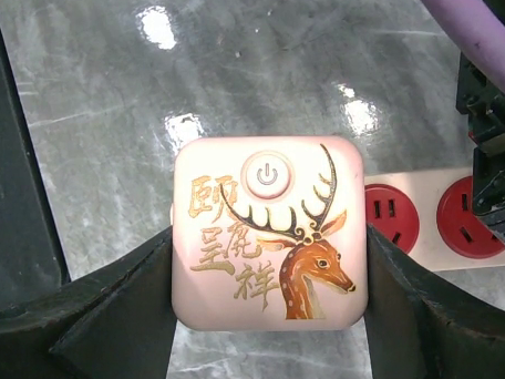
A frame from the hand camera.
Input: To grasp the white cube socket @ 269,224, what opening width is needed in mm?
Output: 55 millimetres
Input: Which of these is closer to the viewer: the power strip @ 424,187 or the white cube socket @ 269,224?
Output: the white cube socket
